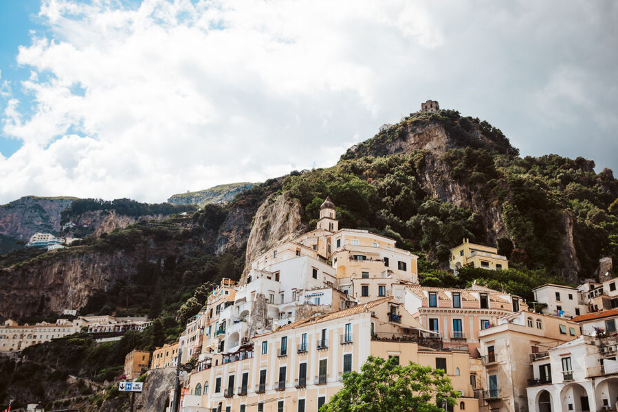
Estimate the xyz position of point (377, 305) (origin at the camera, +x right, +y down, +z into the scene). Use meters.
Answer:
(4.83, 6.99, 41.78)

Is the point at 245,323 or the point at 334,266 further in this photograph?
the point at 334,266

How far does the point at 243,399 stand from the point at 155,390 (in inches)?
1346

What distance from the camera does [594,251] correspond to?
79481 mm

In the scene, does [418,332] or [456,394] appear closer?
[456,394]

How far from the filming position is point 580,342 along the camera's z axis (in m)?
36.5

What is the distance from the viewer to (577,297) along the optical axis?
60480 mm

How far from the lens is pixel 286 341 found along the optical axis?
43708 mm

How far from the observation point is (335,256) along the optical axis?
65.0 meters

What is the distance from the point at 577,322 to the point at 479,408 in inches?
572

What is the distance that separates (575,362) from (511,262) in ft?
130

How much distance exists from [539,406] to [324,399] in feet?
45.0

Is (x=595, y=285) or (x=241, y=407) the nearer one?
(x=241, y=407)

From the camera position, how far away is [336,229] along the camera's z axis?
7807cm

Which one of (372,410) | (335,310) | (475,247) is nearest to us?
(372,410)

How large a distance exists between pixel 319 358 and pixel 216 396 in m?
12.2

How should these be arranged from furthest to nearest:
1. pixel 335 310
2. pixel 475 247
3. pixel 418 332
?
pixel 475 247, pixel 335 310, pixel 418 332

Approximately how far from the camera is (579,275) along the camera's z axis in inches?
2922

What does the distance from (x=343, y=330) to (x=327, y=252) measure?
31165mm

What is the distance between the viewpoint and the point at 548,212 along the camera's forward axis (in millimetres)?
79234

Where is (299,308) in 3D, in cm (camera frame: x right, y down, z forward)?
(-80, 860, 4978)

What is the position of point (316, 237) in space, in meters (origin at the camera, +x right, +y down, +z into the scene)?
(0.93, 3.82, 72.35)

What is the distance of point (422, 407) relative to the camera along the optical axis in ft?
96.7
